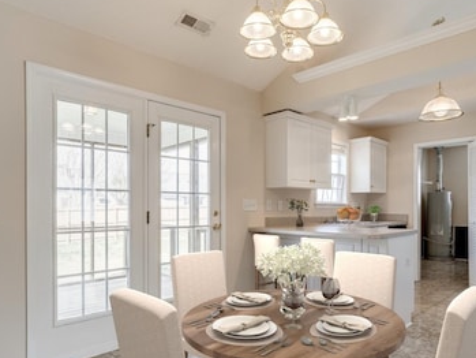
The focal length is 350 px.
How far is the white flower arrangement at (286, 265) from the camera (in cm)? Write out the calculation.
Edge pixels: (257, 270), (324, 258)
Actual size ≈ 31.0 cm
Apparent size = √((324 - 257)² + (270 - 258)²) = 68 px
Depth = focal length · actual size / apparent size = 350 · 31.0 / 68 = 159.6 cm
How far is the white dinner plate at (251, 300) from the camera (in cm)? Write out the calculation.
Edge pixels: (225, 299), (272, 300)
Actual size ≈ 24.8 cm
Apparent size = √((272 - 225)² + (300 - 299)²) = 47 px
Depth = focal length · actual size / apparent size = 350 · 24.8 / 47 = 184.7 cm
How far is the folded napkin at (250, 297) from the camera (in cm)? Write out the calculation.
Edge pixels: (230, 295), (269, 298)
Actual size ≈ 20.8 cm
Apparent size = √((269 - 230)² + (298 - 295)²) = 39 px
Depth = focal length · actual size / apparent size = 350 · 20.8 / 39 = 186.7 cm
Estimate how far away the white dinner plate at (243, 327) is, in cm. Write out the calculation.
Edge pixels: (210, 327), (277, 327)
Actual size ≈ 26.1 cm
Apparent size = 277 - 210 = 67 px
Depth = focal length · actual size / apparent size = 350 · 26.1 / 67 = 136.3 cm
